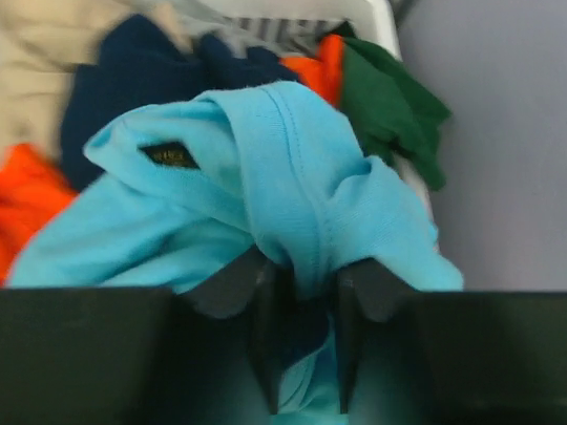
The approach-axis offset between the TCP and the dark green garment at [395, 115] is one hundred sixty-three millimetres.
Counting only the direction the gripper points, the navy garment at [141, 69] is ahead of the jaw tips by one hundred eight millimetres.
Along where the gripper points, the separation between its tips and the orange garment at [24, 194] is eighty-two millimetres.
The distance separating the turquoise garment at [271, 173] from the fingertips is forty-eight millimetres.
Depth-wise, along the approach, the tan garment at [47, 22] lies in front of the fingers by one hundred fifty millimetres.
To line the gripper up with the navy garment at [141, 69], it needs to move ninety-four millimetres left.
